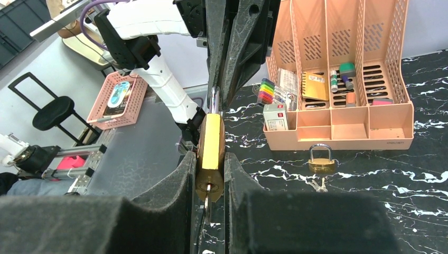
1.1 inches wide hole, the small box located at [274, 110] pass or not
Nope.
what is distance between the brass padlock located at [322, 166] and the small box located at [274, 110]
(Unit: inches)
6.9 inches.
